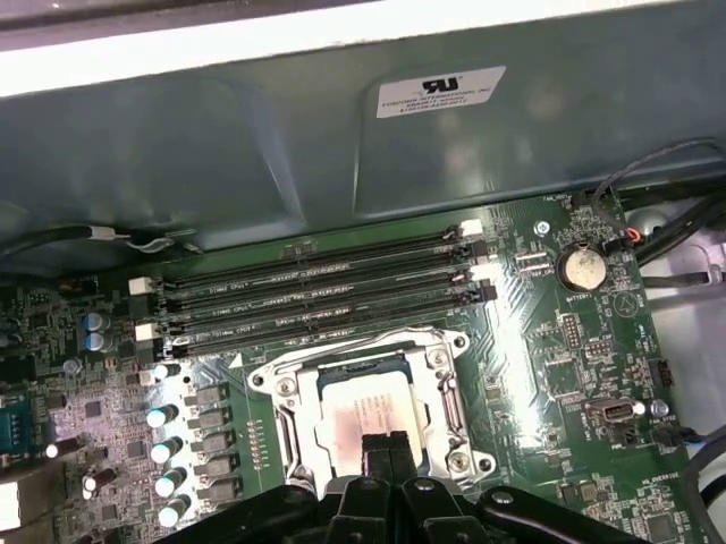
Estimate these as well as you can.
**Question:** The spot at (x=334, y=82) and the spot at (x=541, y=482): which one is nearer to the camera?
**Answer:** spot at (x=334, y=82)

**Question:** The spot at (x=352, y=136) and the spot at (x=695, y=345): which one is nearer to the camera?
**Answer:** spot at (x=352, y=136)

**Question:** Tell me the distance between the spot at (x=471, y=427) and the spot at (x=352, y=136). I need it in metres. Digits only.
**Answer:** 0.145

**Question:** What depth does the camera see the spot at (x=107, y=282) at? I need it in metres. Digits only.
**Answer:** 0.209

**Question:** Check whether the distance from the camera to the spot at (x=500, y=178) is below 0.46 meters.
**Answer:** Yes

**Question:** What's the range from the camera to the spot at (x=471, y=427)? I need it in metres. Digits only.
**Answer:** 0.206

